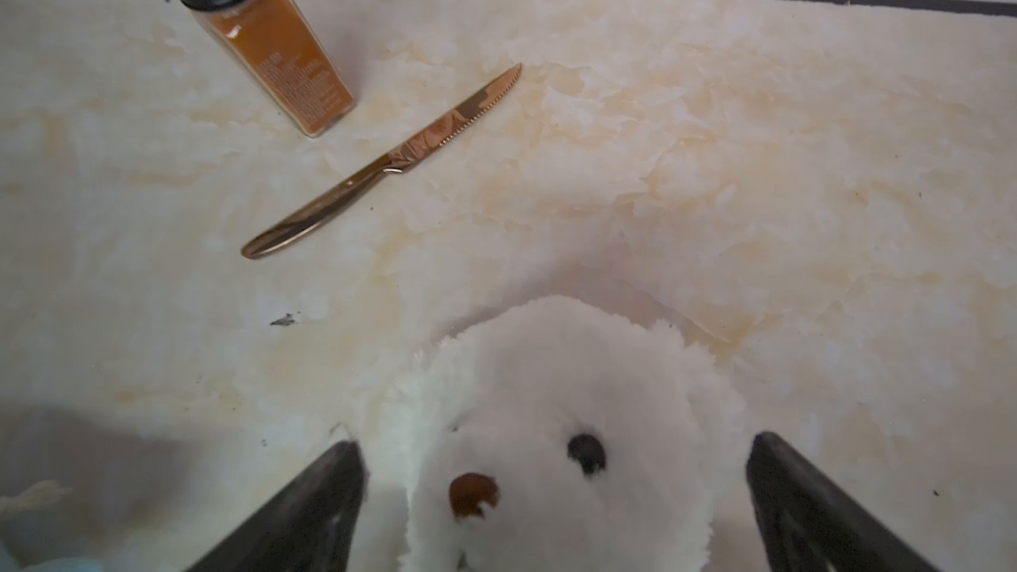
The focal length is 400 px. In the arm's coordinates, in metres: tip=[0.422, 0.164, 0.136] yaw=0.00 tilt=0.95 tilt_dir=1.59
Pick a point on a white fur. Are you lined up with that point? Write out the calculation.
White fur: pixel (556, 371)
Where the gripper would land, going straight down: (552, 455)
Gap right in the picture ≈ 0.001 m
Gap up in the picture ≈ 0.024 m
Picture right, in the arm's axes = (cos(yaw), sin(yaw)) = (cos(0.00), sin(0.00)) = (1.000, 0.000)
Picture up, in the arm's axes = (-sin(yaw), cos(yaw)) = (0.000, 1.000)
Move = gap right × picture right + gap up × picture up = 0.001 × (1.000, 0.000) + 0.024 × (0.000, 1.000) = (0.001, 0.024) m
Target = tip + move = (0.422, 0.164) + (0.001, 0.024) = (0.423, 0.188) m
Distance to move = √(0.001² + 0.024²) = 0.024 m
Lined up (within 0.02 m)? 0.024 ≥ 0.02, so no
